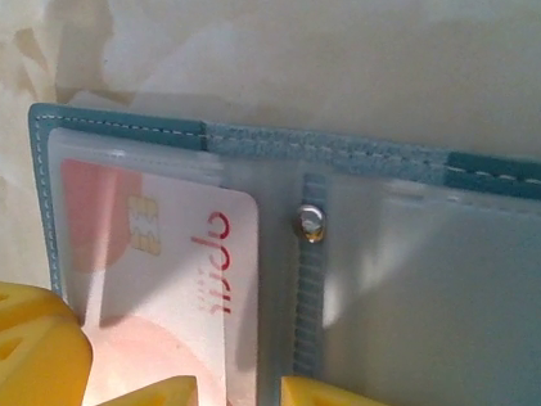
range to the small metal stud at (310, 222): 3.4 in
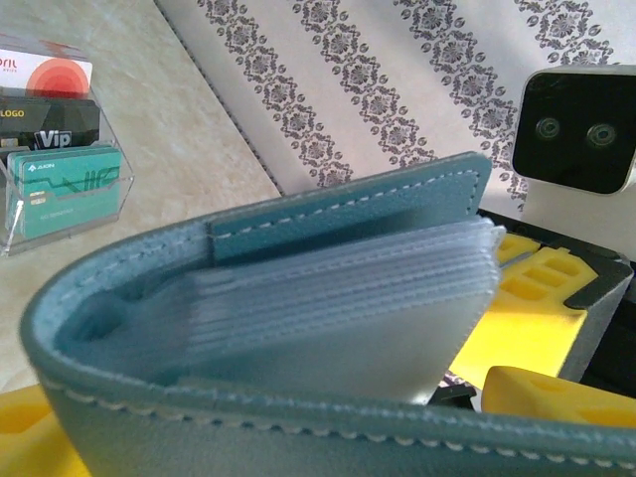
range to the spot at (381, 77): 24.8 in
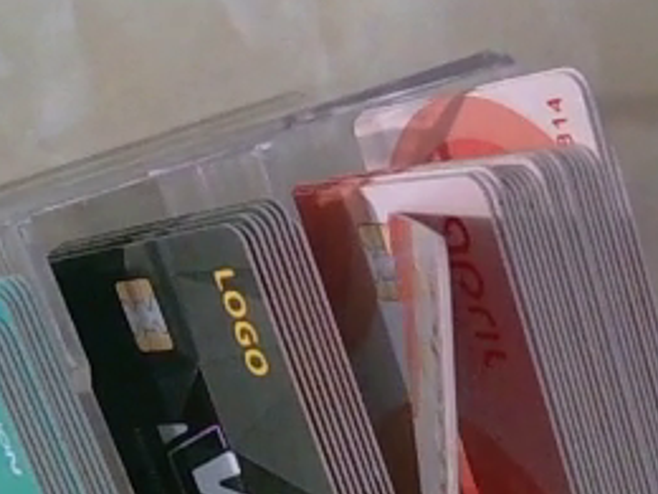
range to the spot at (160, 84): 7.2 in
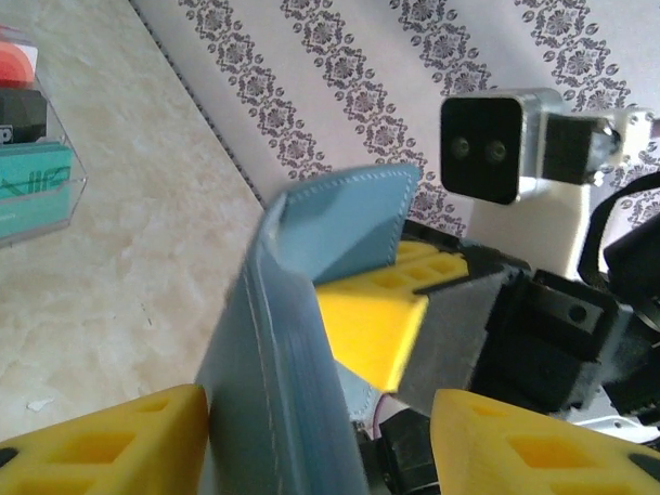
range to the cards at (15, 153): 10.4 in
